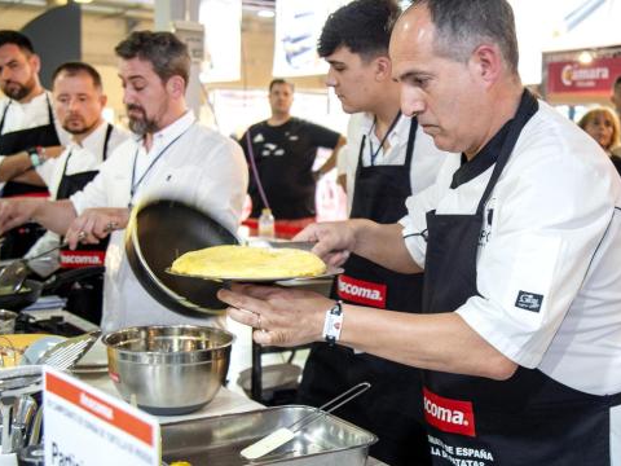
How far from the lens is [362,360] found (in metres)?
2.36

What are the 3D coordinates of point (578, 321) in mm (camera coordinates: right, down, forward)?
(477, 158, 1455)

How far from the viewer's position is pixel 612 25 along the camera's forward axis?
4503 millimetres

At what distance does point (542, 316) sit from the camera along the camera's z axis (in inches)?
51.2

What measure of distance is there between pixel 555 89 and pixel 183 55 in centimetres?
1147

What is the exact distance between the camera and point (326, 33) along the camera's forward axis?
2365mm

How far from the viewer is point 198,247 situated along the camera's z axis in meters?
1.83

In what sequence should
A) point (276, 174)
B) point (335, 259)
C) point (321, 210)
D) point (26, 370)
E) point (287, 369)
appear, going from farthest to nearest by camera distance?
point (321, 210)
point (276, 174)
point (287, 369)
point (335, 259)
point (26, 370)

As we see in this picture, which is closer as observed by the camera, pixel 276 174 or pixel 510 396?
pixel 510 396

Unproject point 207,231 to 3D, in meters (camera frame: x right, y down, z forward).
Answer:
(-0.23, 0.00, 1.87)

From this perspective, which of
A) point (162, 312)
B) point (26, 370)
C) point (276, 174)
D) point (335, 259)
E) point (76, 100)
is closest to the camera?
point (26, 370)

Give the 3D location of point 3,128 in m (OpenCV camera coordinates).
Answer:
(-1.53, -0.52, 4.18)

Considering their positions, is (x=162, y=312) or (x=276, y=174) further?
(x=276, y=174)

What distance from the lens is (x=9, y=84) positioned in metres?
4.15

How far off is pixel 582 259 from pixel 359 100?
3.87ft

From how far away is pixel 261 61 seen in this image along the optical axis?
15.3 metres

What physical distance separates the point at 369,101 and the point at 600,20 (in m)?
2.73

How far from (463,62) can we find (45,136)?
3.14 m

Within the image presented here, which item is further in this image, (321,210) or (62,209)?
(321,210)

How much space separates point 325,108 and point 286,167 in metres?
5.13

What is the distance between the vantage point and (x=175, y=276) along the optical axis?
5.76 ft

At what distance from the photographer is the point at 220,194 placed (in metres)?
2.66

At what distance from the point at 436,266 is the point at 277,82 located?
4576 mm
